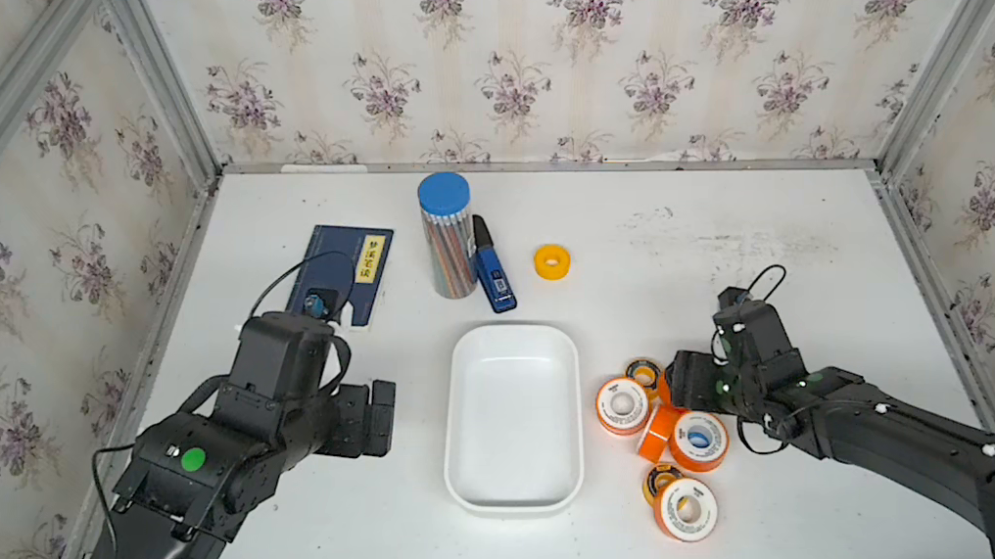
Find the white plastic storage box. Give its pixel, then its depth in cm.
(514, 424), 92.8 cm
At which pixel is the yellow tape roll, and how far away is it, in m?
(551, 262), 1.103 m
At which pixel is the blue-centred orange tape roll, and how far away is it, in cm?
(699, 440), 91.1 cm
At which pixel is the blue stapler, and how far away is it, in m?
(497, 286), 1.031 m
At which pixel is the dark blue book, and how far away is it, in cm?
(365, 247), 111.3 cm
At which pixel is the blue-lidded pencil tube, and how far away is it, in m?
(446, 197), 0.936 m
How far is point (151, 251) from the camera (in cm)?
110.5
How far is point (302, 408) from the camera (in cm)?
58.8
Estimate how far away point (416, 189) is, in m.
0.931
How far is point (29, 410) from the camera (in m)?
0.831
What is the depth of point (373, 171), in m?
1.252
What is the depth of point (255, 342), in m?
0.525
